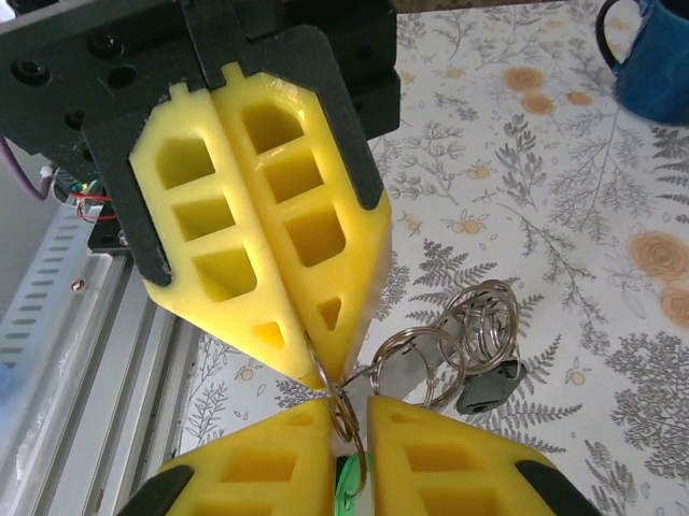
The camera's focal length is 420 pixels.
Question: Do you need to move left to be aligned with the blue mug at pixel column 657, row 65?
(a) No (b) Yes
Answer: a

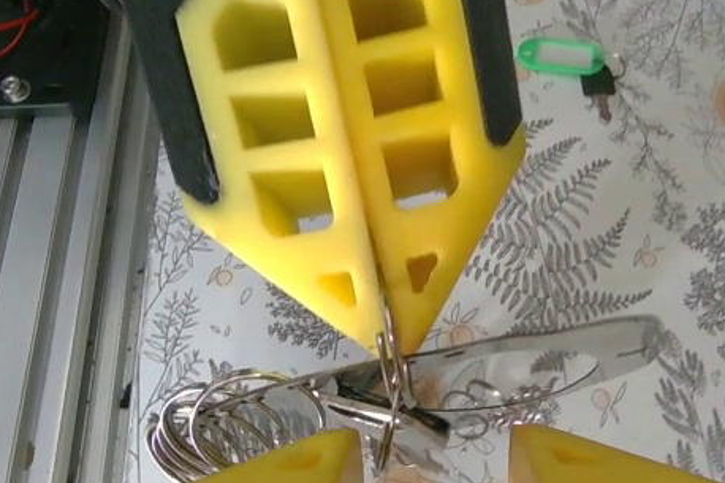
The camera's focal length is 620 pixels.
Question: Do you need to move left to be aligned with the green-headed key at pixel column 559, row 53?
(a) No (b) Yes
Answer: a

